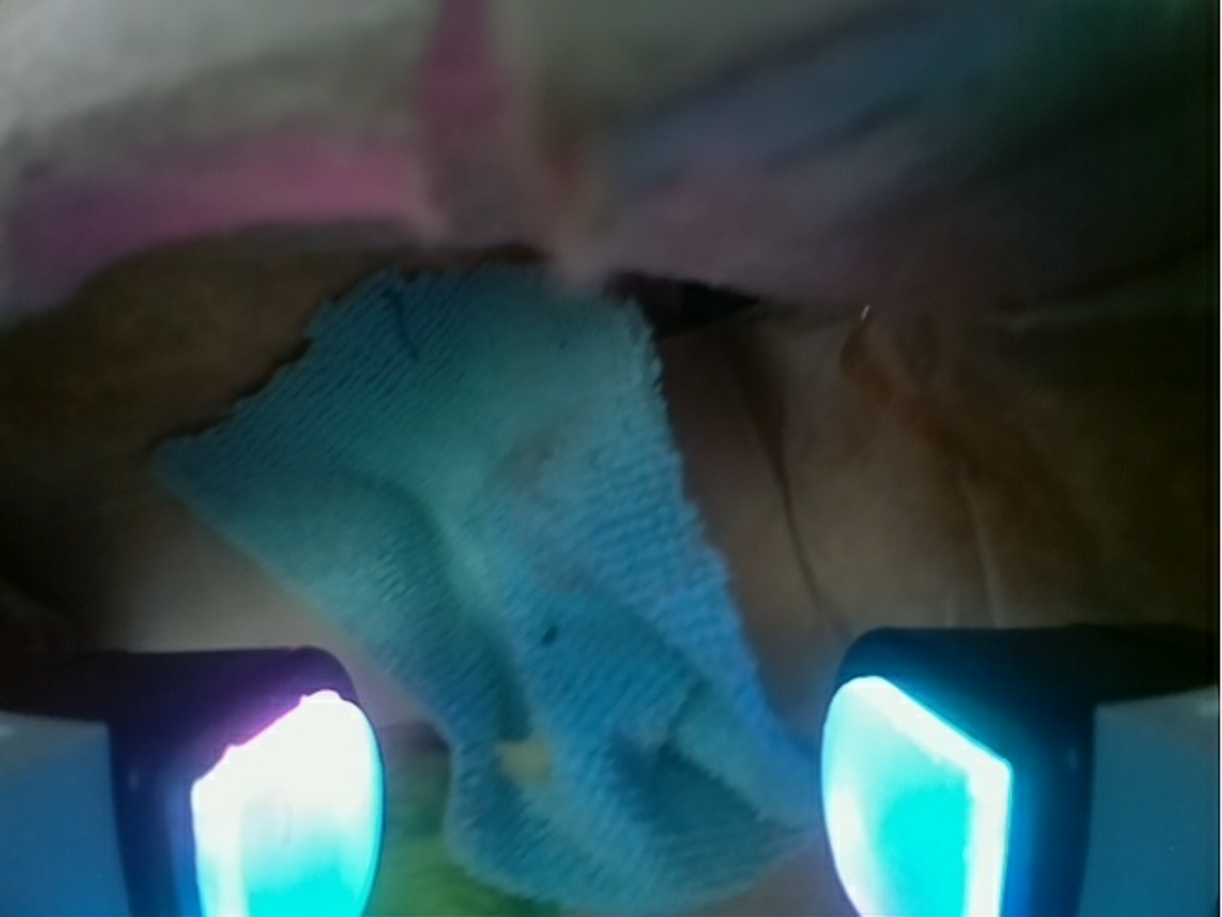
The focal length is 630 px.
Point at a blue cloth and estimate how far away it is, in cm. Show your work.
Pixel: (461, 476)
Opposite edges: (330, 305), (766, 866)
Span in pixels = √((766 - 330)² + (866 - 305)²) = 711 px
Real span ≈ 12.0 cm
Depth = focal length · real span / span in pixels = 630 · 12.0 / 711 = 10.6 cm
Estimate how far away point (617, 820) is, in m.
0.086
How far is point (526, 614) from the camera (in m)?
0.090
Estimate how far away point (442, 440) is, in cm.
11.4
